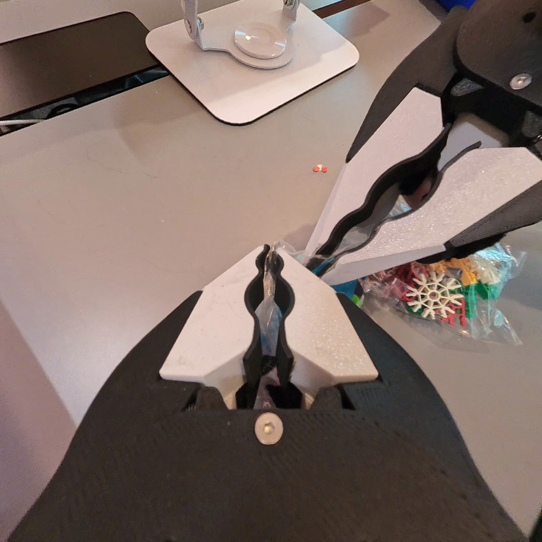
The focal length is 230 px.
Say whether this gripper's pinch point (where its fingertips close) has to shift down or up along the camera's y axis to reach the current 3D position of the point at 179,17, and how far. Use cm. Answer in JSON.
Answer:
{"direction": "up", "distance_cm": 29.6}

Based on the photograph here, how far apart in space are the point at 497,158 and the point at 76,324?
25.3 centimetres

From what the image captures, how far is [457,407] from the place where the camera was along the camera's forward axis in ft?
0.585

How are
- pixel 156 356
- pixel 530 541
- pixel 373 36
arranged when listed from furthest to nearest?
pixel 373 36, pixel 530 541, pixel 156 356

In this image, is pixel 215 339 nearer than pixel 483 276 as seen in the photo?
Yes

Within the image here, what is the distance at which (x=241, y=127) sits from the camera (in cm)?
23.9

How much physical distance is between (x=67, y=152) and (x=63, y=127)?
0.100ft

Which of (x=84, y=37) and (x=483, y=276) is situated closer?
(x=483, y=276)

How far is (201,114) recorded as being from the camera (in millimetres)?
238

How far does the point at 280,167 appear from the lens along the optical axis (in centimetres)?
22.9

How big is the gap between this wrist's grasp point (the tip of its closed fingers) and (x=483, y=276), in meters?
0.176

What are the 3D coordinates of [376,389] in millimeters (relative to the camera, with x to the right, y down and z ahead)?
(28, 31, 60)

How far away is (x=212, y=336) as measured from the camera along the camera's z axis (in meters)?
0.075

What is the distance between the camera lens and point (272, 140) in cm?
23.9

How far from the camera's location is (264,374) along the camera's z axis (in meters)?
0.166

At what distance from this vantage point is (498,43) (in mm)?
86

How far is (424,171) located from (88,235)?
9.37 inches

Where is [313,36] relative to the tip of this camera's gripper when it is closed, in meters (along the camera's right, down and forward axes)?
(0.056, -0.290, 0.144)

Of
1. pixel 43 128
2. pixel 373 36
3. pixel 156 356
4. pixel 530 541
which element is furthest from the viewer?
pixel 373 36

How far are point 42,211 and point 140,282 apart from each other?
102mm

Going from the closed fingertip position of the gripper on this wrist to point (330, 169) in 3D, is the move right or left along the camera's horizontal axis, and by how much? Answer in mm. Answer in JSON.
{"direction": "right", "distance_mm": 62}

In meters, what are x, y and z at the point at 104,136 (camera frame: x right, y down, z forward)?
(-0.157, -0.127, 0.214)

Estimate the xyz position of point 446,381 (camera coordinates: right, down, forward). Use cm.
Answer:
(14.2, 8.9, 18.4)

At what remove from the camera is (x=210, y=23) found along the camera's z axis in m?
0.276

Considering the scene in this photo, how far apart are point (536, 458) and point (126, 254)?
356 millimetres

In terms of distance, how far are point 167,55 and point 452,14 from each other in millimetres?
279
